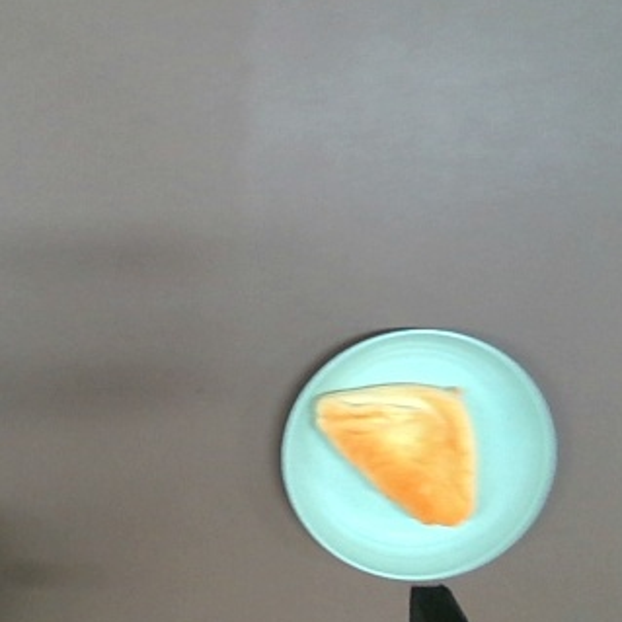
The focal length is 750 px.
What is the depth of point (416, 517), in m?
0.568
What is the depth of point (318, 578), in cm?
60.5
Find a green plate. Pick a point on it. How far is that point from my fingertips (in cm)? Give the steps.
Where the fingertips would meet: at (195, 581), depth: about 15.5 cm
Green plate: at (344, 511), depth: about 58.2 cm
Ahead = object depth - fingertip depth = 58.2 - 15.5 = 42.7 cm
Right of the fingertips: about 8.8 cm
Down from the fingertips: about 9.2 cm
Straight-line distance = sqrt(ahead^2 + right^2 + down^2) = sqrt(42.7^2 + 8.8^2 + 9.2^2) = 44.6 cm
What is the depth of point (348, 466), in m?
0.574
